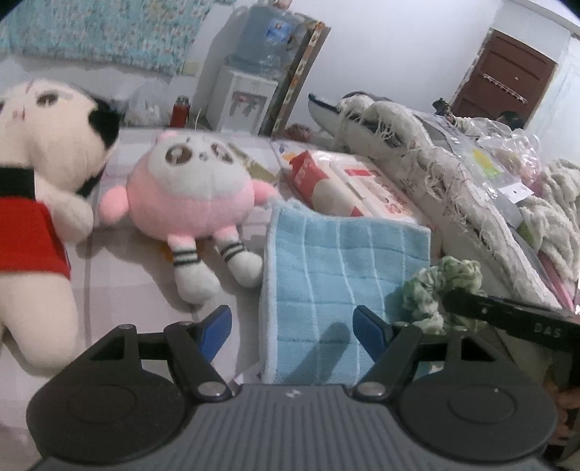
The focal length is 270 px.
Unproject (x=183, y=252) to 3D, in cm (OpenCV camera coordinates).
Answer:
(-7.2, 0.7, 16.7)

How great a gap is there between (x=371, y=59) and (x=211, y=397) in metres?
1.912

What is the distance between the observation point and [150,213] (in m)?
0.163

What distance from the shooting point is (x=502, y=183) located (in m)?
0.371

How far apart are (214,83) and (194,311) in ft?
4.770

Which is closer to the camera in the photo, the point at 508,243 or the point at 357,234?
the point at 357,234

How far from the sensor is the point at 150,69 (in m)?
1.025

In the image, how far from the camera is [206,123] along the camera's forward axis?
1.307 meters

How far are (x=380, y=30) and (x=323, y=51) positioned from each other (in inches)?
18.14

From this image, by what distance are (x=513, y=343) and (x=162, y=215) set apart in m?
0.386

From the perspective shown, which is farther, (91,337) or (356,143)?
(356,143)

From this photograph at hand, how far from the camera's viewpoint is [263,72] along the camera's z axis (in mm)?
1146

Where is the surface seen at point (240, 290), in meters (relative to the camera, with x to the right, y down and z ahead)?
(-0.038, 0.035, 0.190)

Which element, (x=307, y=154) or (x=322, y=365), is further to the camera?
(x=307, y=154)

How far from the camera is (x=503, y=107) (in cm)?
149.4

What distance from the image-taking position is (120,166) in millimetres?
225

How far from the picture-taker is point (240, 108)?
1229 millimetres

